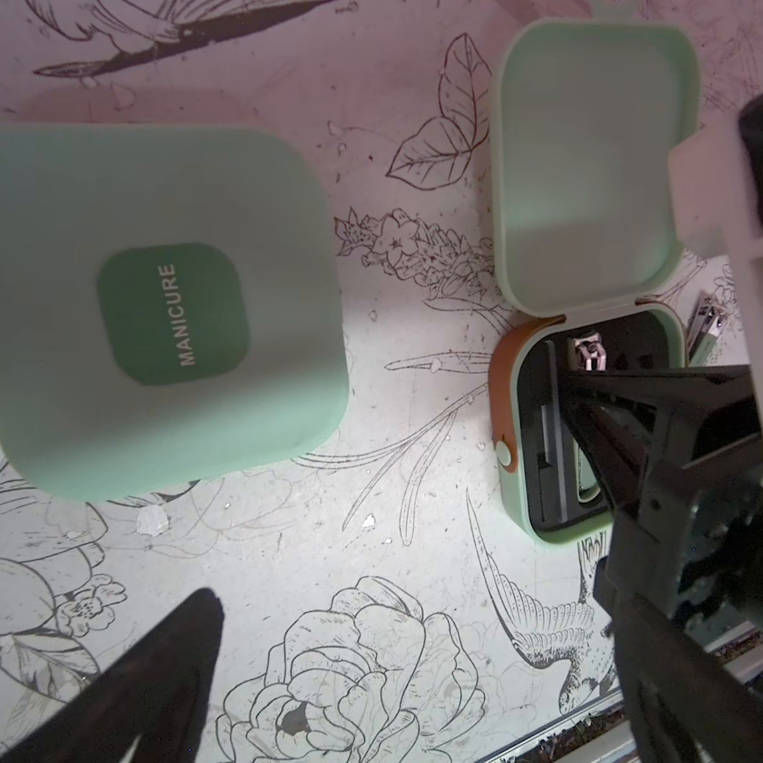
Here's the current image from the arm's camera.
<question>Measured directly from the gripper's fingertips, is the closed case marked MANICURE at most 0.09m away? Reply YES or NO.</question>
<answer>NO</answer>
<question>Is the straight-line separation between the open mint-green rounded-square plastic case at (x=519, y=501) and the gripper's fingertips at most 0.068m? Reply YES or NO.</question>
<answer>NO</answer>
